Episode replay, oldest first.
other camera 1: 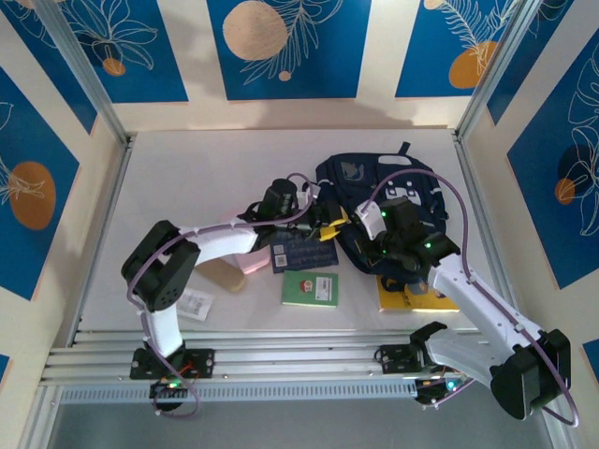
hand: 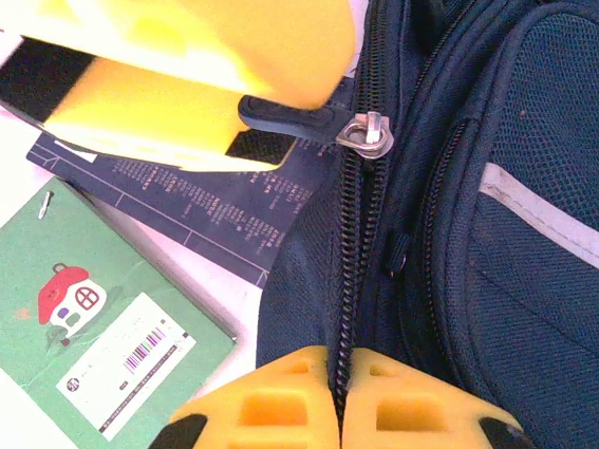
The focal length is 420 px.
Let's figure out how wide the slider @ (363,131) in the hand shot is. 0.4 in
